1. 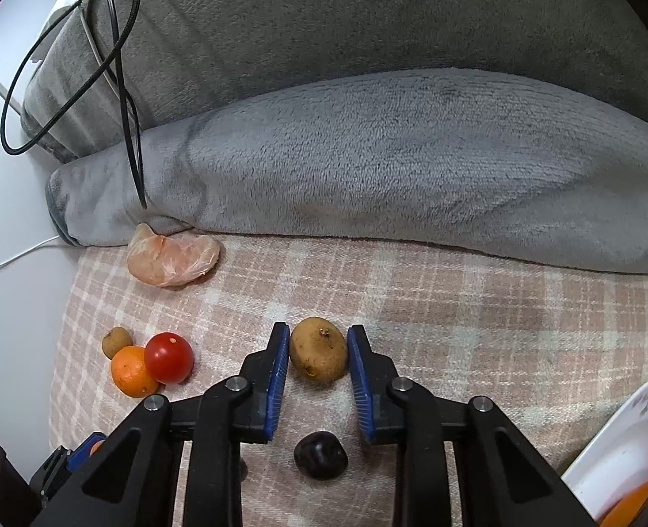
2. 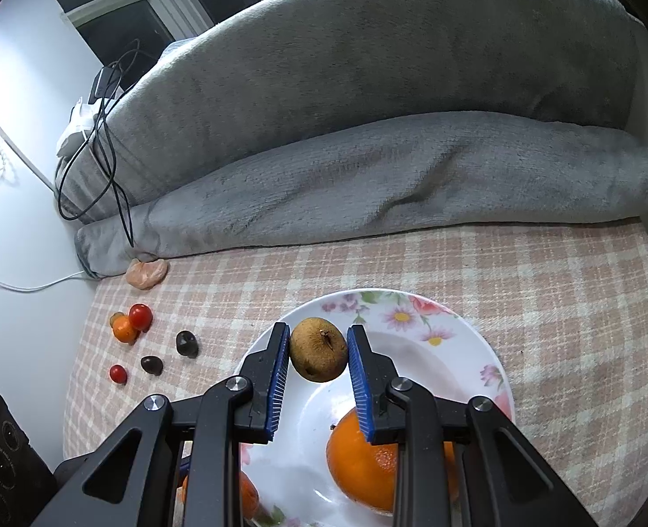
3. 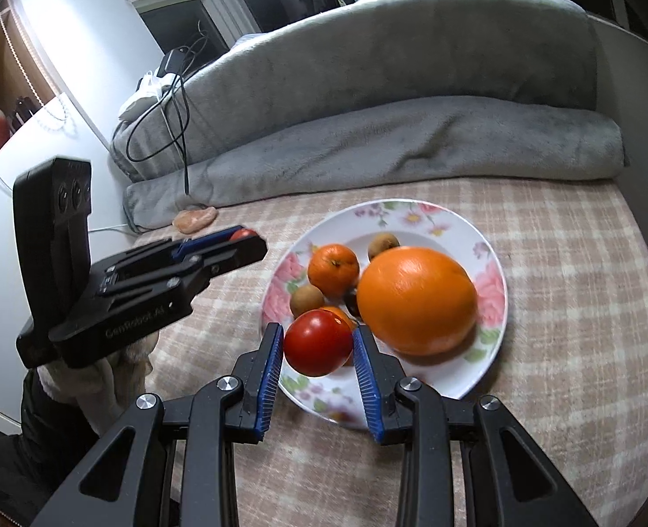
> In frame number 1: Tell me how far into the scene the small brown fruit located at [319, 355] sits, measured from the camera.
The z-distance from the camera to the small brown fruit located at [319, 355] is 105 millimetres.
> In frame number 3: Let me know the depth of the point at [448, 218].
Along the camera's viewing axis, the point at [448, 218] is 194 millimetres out.
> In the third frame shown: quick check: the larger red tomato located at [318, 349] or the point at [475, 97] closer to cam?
Depth-wise, of the larger red tomato located at [318, 349] and the point at [475, 97], the nearer is the larger red tomato located at [318, 349].
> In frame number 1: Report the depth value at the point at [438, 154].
The depth at the point at [438, 154] is 96 millimetres.
